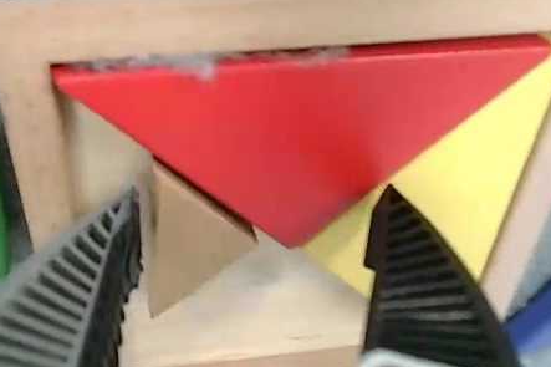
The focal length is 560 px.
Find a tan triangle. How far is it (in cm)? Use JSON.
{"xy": [200, 238], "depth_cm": 14.1}
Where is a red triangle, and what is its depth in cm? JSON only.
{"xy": [286, 138], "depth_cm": 13.2}
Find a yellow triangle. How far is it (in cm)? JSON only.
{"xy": [463, 182], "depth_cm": 14.5}
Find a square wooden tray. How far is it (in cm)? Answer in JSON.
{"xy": [271, 331], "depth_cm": 17.4}
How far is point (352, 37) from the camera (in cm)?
12.2
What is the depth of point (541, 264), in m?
0.181
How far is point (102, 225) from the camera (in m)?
0.116
